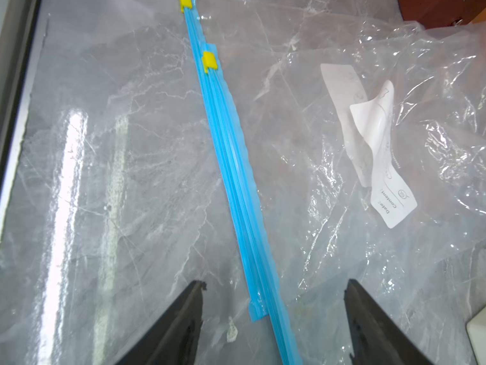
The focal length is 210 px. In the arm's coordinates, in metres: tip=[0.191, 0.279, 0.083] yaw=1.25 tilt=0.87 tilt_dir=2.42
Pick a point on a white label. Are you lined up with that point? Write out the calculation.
White label: at (391, 194)
Where the gripper would land if lowered vertically: (235, 273)
Gap right in the picture ≈ 0.171 m
Gap up in the picture ≈ 0.071 m
Picture right, in the arm's axes = (cos(yaw), sin(yaw)) = (cos(1.25), sin(1.25)) = (0.315, 0.949)
Picture up, in the arm's axes = (-sin(yaw), cos(yaw)) = (-0.949, 0.315)
Move = gap right * picture right + gap up * picture up = 0.171 * (0.315, 0.949) + 0.071 * (-0.949, 0.315) = (-0.014, 0.185) m
New position = tip + move = (0.191, 0.279) + (-0.014, 0.185) = (0.177, 0.464) m
Length of the move = sqrt((-0.014)^2 + 0.185^2) = 0.186 m
Lined up (within 0.02 m)? 0.186 >= 0.02, so no
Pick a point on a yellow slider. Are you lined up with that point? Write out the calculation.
Yellow slider: at (209, 61)
Where the gripper would land if lowered vertically: (235, 273)
Gap right in the picture ≈ -0.037 m
Gap up in the picture ≈ 0.152 m
Picture right, in the arm's axes = (cos(yaw), sin(yaw)) = (cos(1.25), sin(1.25)) = (0.315, 0.949)
Picture up, in the arm's axes = (-sin(yaw), cos(yaw)) = (-0.949, 0.315)
Move = gap right * picture right + gap up * picture up = -0.037 * (0.315, 0.949) + 0.152 * (-0.949, 0.315) = (-0.156, 0.013) m
New position = tip + move = (0.191, 0.279) + (-0.156, 0.013) = (0.035, 0.292) m
Length of the move = sqrt((-0.156)^2 + 0.013^2) = 0.157 m
Lined up (within 0.02 m)? 0.157 >= 0.02, so no
